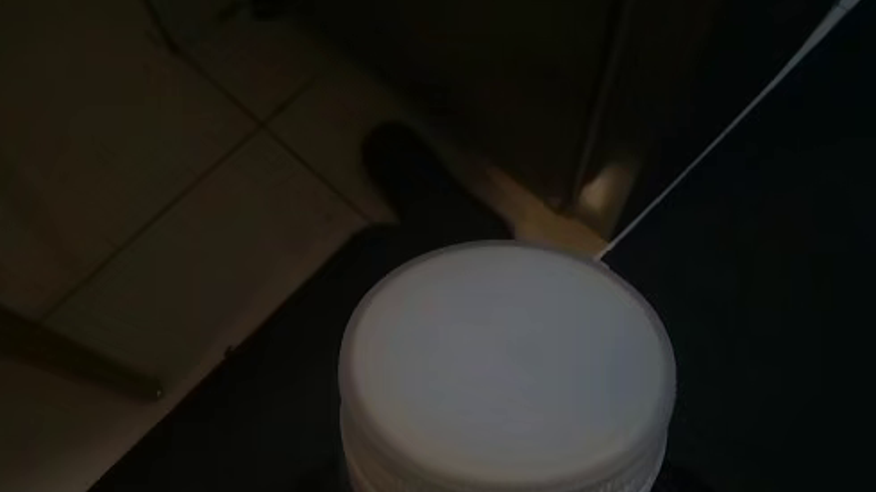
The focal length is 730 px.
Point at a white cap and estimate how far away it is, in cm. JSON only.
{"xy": [506, 373], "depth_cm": 7.8}
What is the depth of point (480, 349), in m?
0.080
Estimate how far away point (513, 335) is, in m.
0.082
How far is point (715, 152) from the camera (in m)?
0.453
